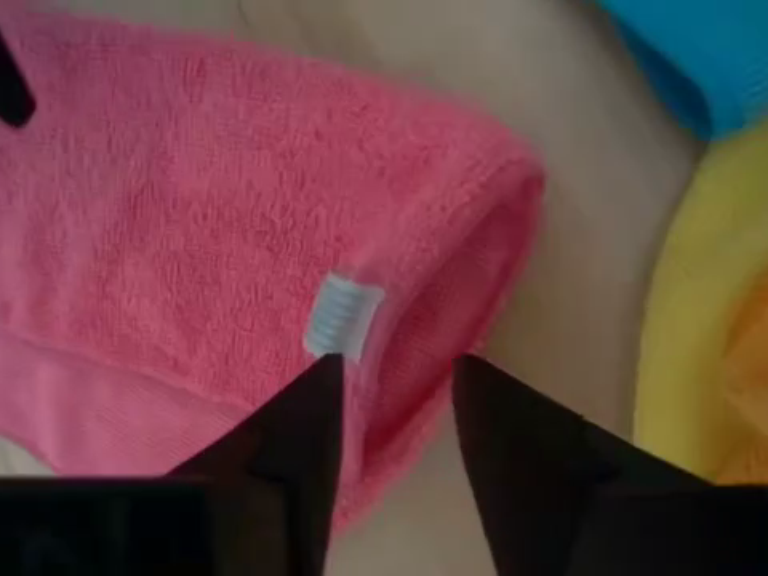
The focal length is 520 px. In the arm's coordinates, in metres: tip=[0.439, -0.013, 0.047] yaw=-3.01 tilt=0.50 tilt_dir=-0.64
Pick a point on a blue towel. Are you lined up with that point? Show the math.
Blue towel: at (736, 56)
Spot straight below the gripper: (447, 361)
Error right in the picture ≈ 0.065 m
Error up in the picture ≈ 0.069 m
Picture right, in the arm's axes = (cos(yaw), sin(yaw)) = (cos(-3.01), sin(-3.01)) = (-0.991, -0.131)
Picture up, in the arm's axes = (-sin(yaw), cos(yaw)) = (0.131, -0.991)
Move = error right × picture right + error up × picture up = 0.065 × (-0.991, -0.131) + 0.069 × (0.131, -0.991) = (-0.055, -0.077) m
New position = tip + move = (0.439, -0.013) + (-0.055, -0.077) = (0.384, -0.090) m
Length of the move = √((-0.055)² + (-0.077)²) = 0.095 m
Lined up (within 0.02 m)? 0.095 ≥ 0.02, so no
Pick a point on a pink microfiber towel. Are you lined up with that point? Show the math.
Pink microfiber towel: at (90, 269)
Spot straight below the gripper: (447, 361)
Error right in the picture ≈ -0.132 m
Error up in the picture ≈ 0.027 m
Picture right, in the arm's axes = (cos(yaw), sin(yaw)) = (cos(-3.01), sin(-3.01)) = (-0.991, -0.131)
Picture up, in the arm's axes = (-sin(yaw), cos(yaw)) = (0.131, -0.991)
Move = error right × picture right + error up × picture up = -0.132 × (-0.991, -0.131) + 0.027 × (0.131, -0.991) = (0.134, -0.009) m
New position = tip + move = (0.439, -0.013) + (0.134, -0.009) = (0.573, -0.022) m
Length of the move = √(0.134² + (-0.009)²) = 0.134 m
Lined up (within 0.02 m)? 0.134 ≥ 0.02, so no
